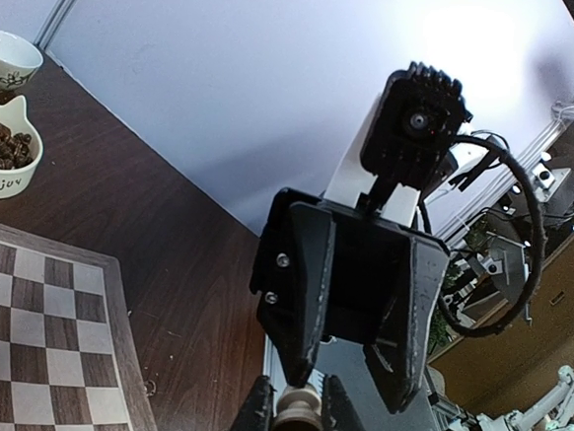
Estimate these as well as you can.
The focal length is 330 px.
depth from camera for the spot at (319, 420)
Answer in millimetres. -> roughly 75 mm
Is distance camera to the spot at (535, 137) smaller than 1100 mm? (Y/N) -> Y
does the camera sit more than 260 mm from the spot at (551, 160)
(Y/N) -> Y
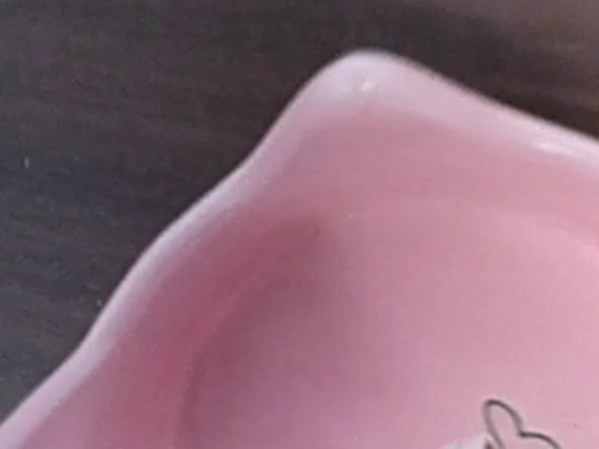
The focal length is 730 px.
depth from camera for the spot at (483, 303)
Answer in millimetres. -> roughly 127 mm
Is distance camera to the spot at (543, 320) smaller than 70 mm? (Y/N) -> N
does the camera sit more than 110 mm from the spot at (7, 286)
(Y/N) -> Y
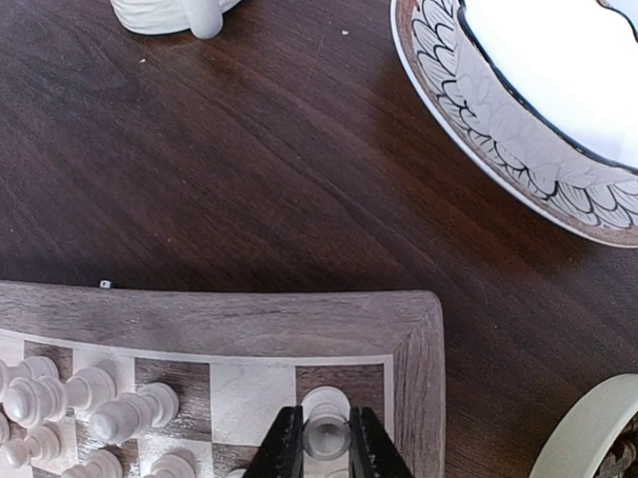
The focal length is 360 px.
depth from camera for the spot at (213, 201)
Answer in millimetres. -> roughly 159 mm
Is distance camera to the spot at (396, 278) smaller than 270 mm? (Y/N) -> Y
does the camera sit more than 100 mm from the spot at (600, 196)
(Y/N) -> Y
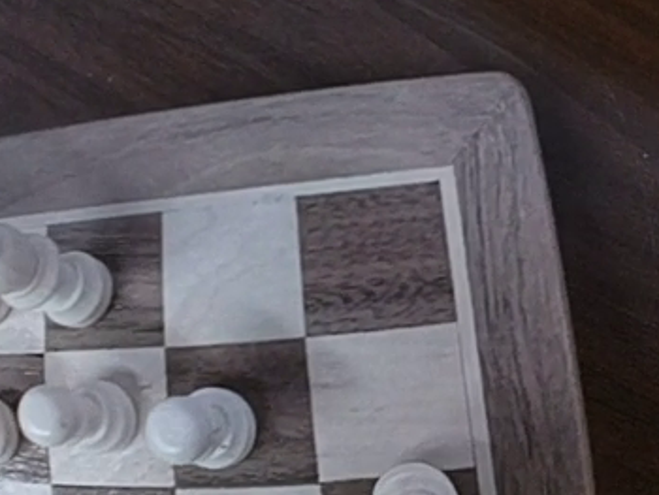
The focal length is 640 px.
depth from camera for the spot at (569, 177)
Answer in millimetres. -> roughly 154 mm
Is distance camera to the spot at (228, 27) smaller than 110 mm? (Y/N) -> N
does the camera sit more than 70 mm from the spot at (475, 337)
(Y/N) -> Y
